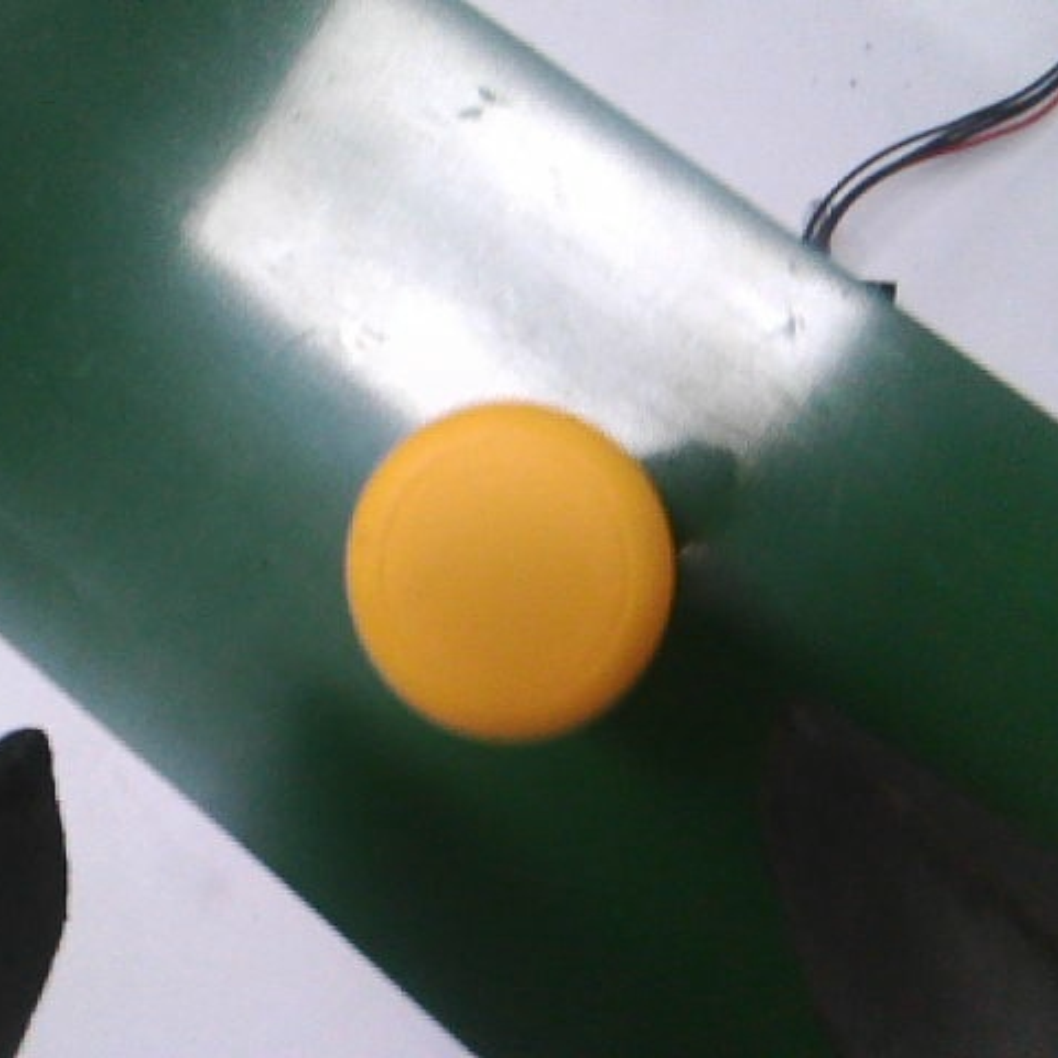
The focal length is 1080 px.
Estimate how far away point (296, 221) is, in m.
0.204
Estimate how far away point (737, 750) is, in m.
0.189
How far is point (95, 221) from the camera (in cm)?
21.2
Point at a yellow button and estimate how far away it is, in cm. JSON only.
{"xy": [508, 563], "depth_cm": 11.6}
